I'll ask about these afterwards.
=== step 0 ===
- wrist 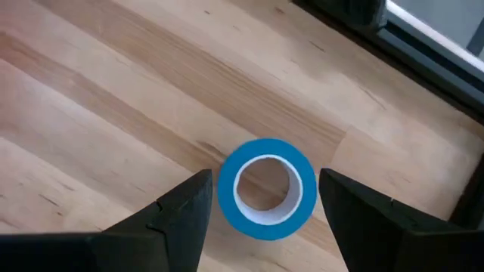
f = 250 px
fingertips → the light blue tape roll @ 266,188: 62 mm
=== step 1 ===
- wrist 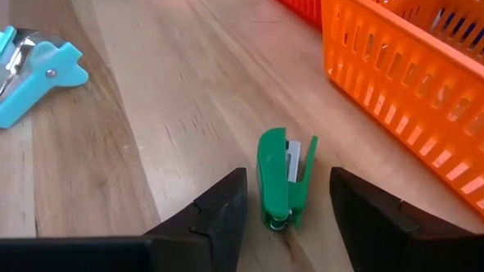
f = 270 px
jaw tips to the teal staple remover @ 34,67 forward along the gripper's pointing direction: 39 mm
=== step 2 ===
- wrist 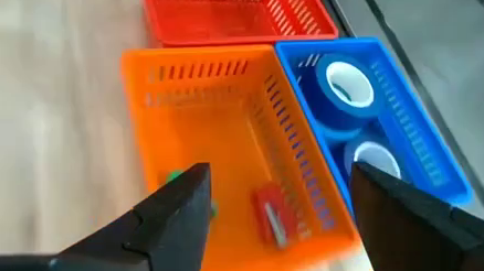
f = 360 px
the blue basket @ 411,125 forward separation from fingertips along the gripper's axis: 178 mm
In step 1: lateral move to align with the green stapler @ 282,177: 5 mm to the left
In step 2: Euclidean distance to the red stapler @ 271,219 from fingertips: 141 mm
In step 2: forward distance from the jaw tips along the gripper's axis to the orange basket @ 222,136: 159 mm
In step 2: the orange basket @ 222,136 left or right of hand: left
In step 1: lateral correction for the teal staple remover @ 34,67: left
